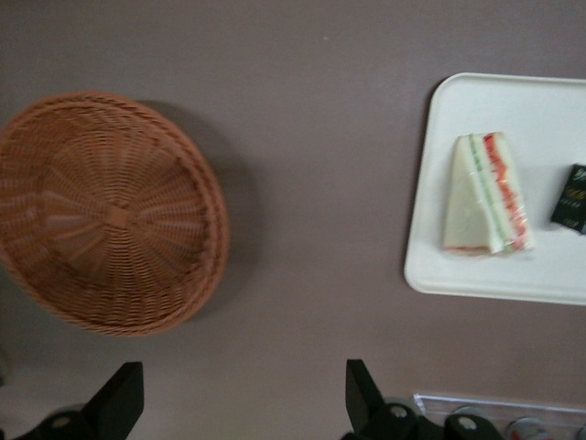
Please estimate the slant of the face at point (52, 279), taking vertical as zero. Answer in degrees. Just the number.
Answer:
38
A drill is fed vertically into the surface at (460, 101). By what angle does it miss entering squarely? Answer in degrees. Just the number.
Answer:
1
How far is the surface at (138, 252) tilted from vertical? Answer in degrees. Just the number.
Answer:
86
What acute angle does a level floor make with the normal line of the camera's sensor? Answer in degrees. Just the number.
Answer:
75
